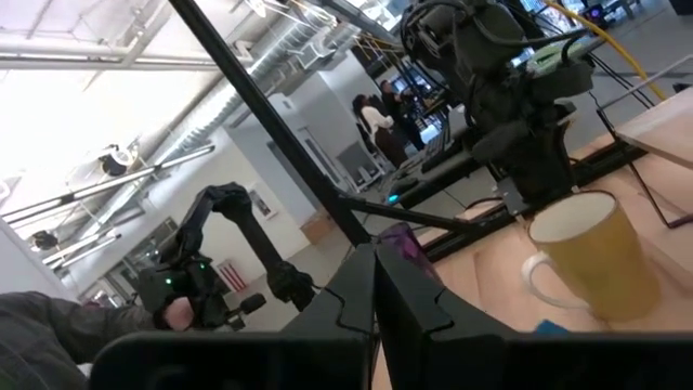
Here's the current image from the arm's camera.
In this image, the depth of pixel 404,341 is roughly 7.3 cm.
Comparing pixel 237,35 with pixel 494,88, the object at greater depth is pixel 237,35.
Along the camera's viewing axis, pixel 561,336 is 3.6 cm out.
